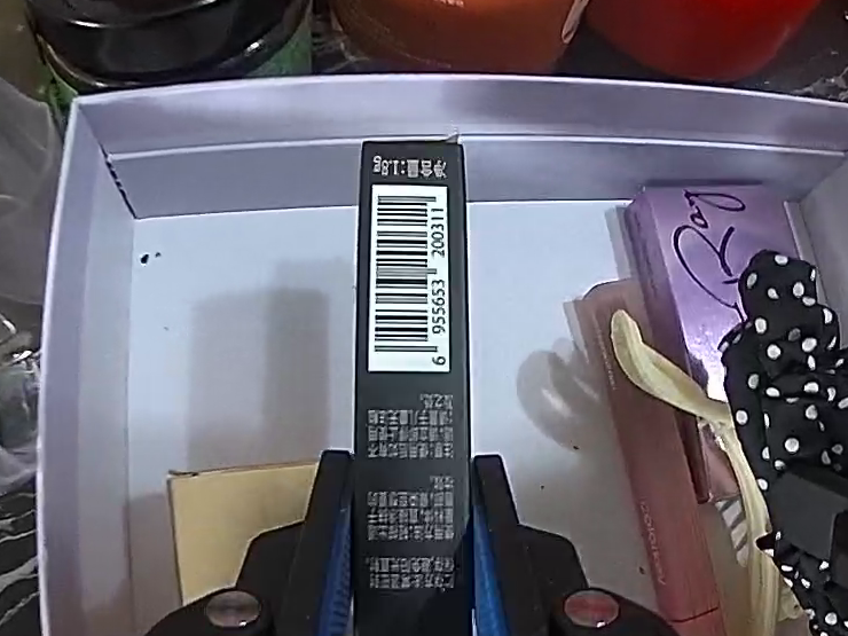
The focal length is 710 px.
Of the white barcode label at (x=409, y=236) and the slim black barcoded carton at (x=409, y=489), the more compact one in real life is the white barcode label.
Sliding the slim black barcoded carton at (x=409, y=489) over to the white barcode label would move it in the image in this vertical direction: up.
